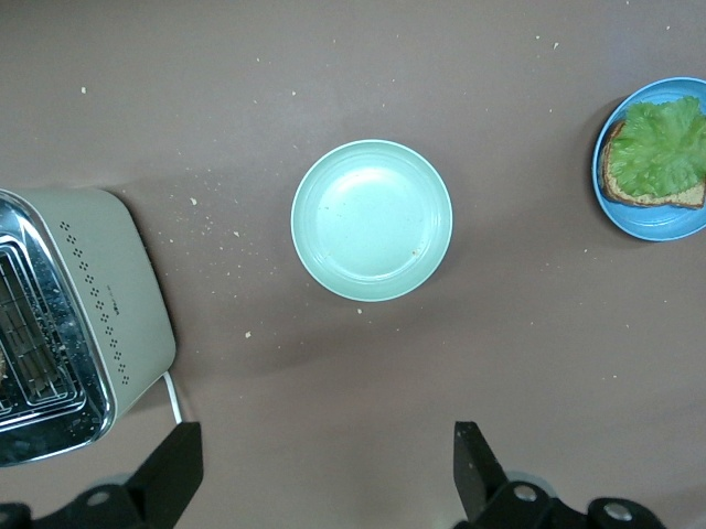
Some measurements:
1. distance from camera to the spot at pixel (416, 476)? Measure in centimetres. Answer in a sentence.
The camera is separated from the spot at pixel (416, 476) by 61.9 centimetres.
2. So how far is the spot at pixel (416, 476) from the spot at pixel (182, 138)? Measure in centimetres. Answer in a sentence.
A string stretched from the spot at pixel (416, 476) to the spot at pixel (182, 138) would measure 55.9 centimetres.
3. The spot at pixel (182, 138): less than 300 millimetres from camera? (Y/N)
N.
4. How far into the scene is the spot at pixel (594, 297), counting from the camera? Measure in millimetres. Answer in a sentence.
In this image, the depth of the spot at pixel (594, 297) is roughly 581 millimetres.
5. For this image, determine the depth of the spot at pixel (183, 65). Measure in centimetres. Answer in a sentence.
The spot at pixel (183, 65) is at a depth of 50.1 centimetres.
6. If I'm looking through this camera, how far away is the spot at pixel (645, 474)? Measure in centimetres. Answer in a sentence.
The spot at pixel (645, 474) is at a depth of 63.8 centimetres.
